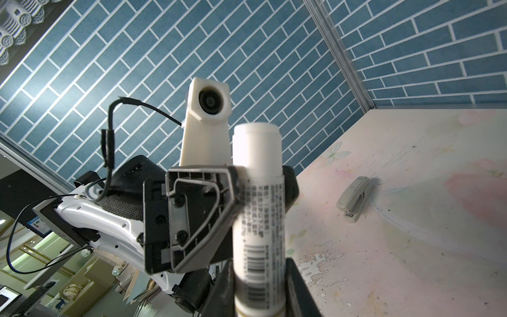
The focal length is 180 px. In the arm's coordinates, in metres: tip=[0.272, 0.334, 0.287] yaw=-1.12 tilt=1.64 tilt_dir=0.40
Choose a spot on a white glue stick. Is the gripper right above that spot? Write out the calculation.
White glue stick: at (258, 205)
Spot straight below the gripper: (255, 268)
Gap right in the picture ≈ 0.025 m
Gap up in the picture ≈ -0.004 m
Picture right, in the arm's axes = (cos(yaw), sin(yaw)) = (cos(-1.12), sin(-1.12)) = (0.436, -0.900)
Picture up, in the arm's axes = (-sin(yaw), cos(yaw)) = (0.900, 0.436)
Move = gap right * picture right + gap up * picture up = 0.025 * (0.436, -0.900) + (-0.004) * (0.900, 0.436) = (0.007, -0.024) m
Target = tip + move = (0.272, 0.334) + (0.007, -0.024) = (0.279, 0.310) m
Distance to move = sqrt(0.007^2 + (-0.024)^2) = 0.025 m
Lined up (within 0.02 m)? 0.025 >= 0.02, so no
